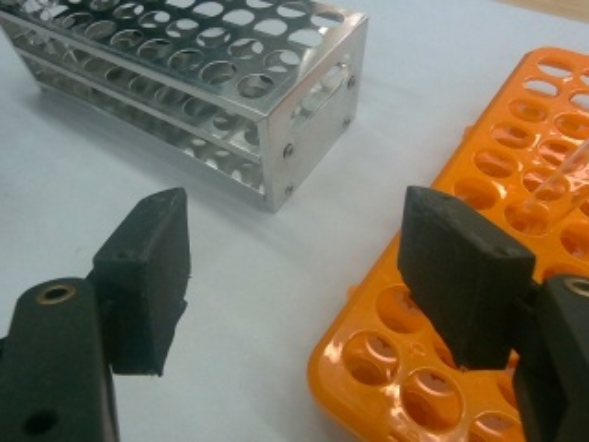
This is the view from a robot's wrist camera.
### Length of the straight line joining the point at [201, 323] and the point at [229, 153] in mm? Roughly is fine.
100

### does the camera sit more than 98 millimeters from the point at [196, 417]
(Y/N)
Y.

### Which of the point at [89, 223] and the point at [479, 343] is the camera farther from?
point at [89, 223]

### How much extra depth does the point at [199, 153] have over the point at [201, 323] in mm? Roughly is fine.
49

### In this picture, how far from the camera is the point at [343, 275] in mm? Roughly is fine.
215

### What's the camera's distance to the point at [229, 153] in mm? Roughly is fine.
238

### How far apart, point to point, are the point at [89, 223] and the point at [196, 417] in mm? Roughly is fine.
135

